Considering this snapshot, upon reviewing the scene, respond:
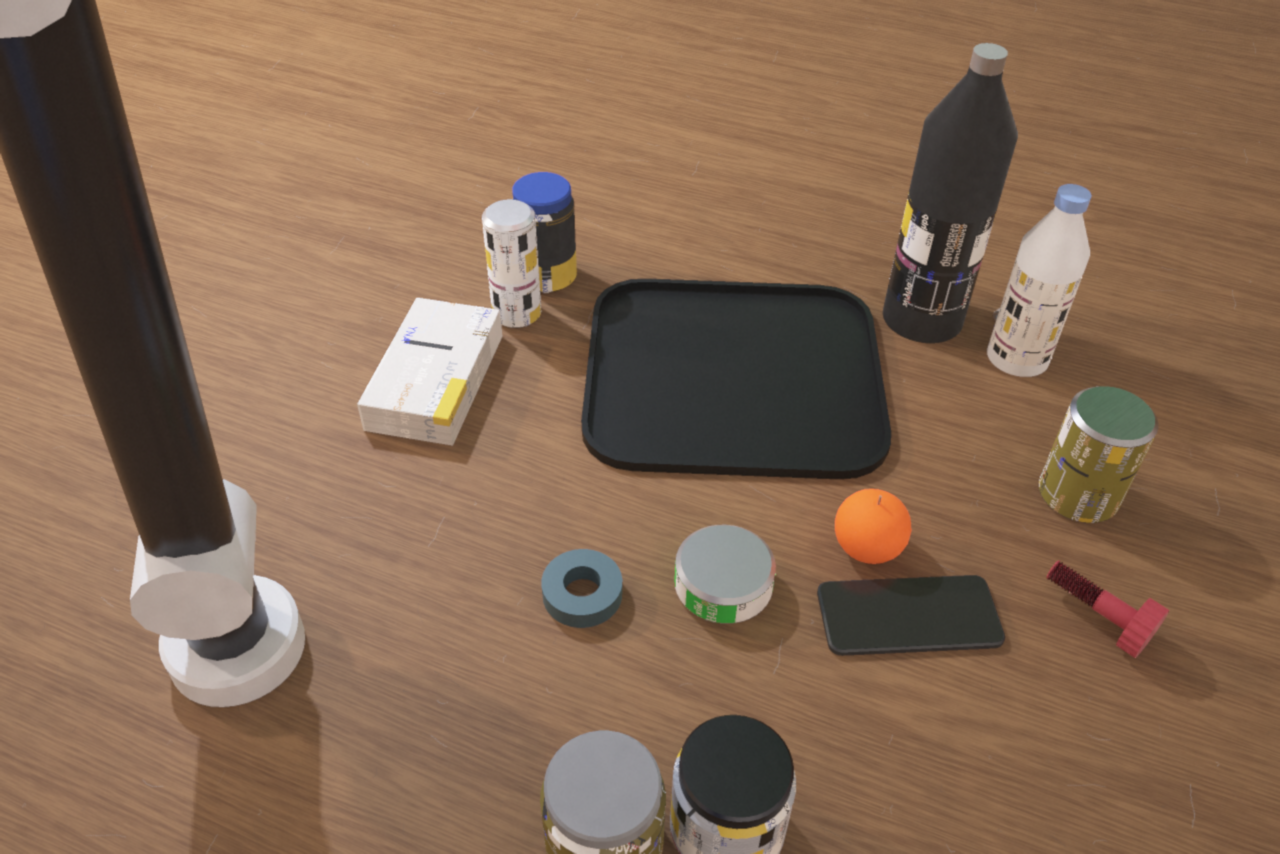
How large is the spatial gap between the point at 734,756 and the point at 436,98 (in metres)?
1.09

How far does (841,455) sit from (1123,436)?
252mm

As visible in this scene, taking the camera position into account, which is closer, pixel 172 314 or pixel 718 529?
pixel 172 314

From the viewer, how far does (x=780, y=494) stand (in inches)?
40.72

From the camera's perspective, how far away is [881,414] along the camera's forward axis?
1097mm

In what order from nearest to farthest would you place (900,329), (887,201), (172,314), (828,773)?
(172,314) < (828,773) < (900,329) < (887,201)

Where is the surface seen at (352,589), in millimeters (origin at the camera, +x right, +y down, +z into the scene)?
(-248, 140, 953)

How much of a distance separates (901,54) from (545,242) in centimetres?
75.3

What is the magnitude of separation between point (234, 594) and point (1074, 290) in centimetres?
81.1

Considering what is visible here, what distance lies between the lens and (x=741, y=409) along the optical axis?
1.11m

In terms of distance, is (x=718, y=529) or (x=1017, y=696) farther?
(x=718, y=529)

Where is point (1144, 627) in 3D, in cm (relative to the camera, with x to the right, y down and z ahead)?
(40.4, 16.1, 88.6)

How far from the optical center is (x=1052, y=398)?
1129 millimetres

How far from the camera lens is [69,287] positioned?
0.60m

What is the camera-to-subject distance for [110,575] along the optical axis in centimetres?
96.1

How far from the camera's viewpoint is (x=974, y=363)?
3.819 ft

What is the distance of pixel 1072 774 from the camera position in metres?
0.84
